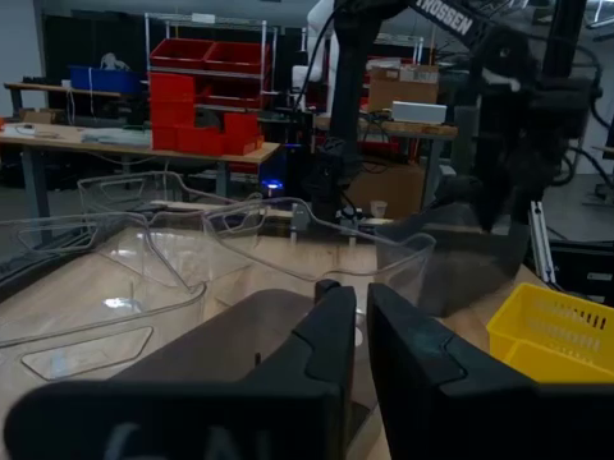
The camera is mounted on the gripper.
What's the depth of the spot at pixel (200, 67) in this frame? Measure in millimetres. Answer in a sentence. From the viewpoint of this photo, the spot at pixel (200, 67) is 3837 mm away.
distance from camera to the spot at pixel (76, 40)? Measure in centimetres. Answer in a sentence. Relative to the camera, the spot at pixel (76, 40) sits at a depth of 447.0 cm.
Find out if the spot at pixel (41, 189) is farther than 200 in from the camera No
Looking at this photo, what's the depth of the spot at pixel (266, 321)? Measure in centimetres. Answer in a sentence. The spot at pixel (266, 321) is at a depth of 37.2 cm.
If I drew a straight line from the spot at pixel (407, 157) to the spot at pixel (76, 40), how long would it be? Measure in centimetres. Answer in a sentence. The segment joining the spot at pixel (407, 157) and the spot at pixel (76, 40) has a length of 388.0 cm.
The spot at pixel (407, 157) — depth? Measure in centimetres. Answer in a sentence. The camera sees the spot at pixel (407, 157) at a depth of 267.0 cm.
